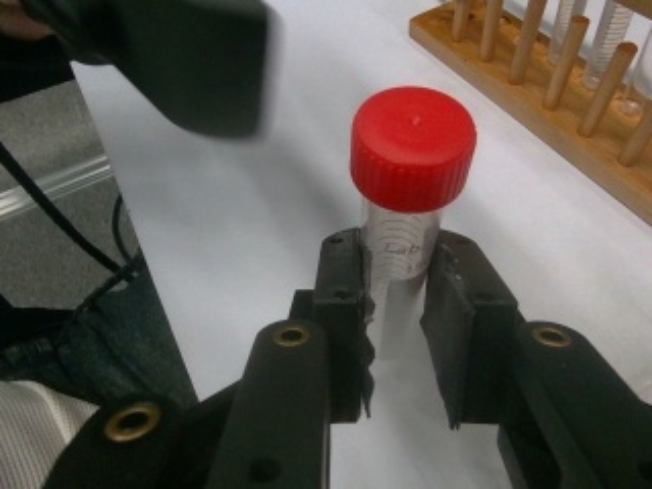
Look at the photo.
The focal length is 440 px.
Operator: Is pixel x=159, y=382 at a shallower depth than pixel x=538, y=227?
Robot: no
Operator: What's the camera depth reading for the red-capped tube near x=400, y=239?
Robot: It's roughly 3.3 inches from the lens.
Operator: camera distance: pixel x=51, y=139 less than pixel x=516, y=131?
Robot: no
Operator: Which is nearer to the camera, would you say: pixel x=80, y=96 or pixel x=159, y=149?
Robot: Going with pixel x=159, y=149.
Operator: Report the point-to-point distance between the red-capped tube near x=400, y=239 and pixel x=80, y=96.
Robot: Close to 63.3 inches.
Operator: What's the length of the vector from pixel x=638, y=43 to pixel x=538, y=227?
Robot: About 8.3 inches, straight-line.
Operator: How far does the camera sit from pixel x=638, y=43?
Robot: Somewhere near 13.0 inches.
